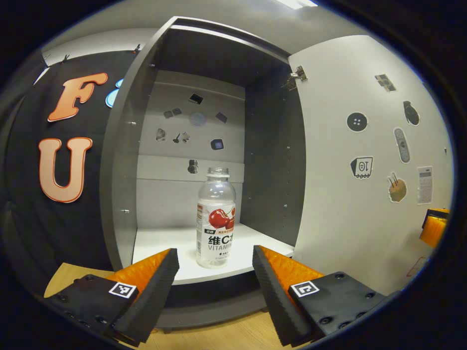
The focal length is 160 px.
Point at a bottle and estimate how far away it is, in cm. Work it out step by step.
Pixel: (216, 196)
Edge pixels: (197, 216), (234, 218)
Size in the image = sqrt((234 - 197)**2 + (218 - 216)**2) = 37 px
True size ~ 5.8 cm
Distance from the camera = focal length * true size / size in the image = 160 * 5.8 / 37 = 25.1 cm
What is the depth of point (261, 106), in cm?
45.9
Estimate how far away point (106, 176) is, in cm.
14.6
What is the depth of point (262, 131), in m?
0.455
